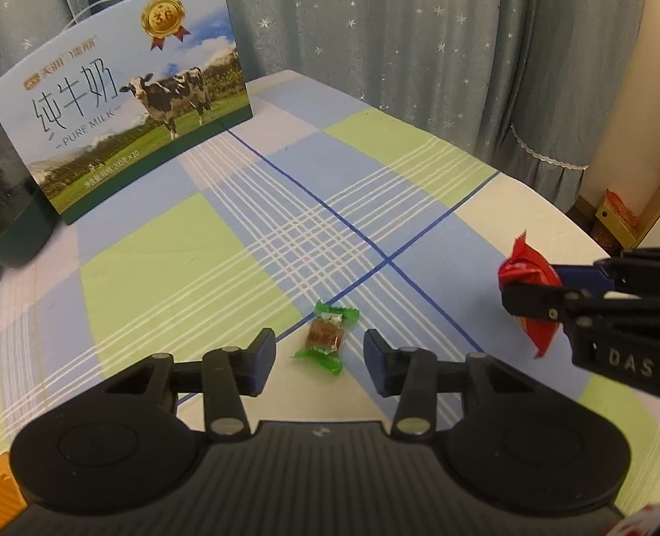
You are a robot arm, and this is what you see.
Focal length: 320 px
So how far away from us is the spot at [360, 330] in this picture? ~20.0 centimeters.
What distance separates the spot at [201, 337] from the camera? ~20.1 centimeters.
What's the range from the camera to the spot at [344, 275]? ~22.3 centimeters.
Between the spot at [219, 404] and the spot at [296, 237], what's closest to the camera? The spot at [219, 404].
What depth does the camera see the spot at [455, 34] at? ~68.3 centimeters.
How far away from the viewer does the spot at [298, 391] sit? ~17.9 centimeters.
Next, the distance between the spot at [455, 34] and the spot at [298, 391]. ~97.6 centimeters.
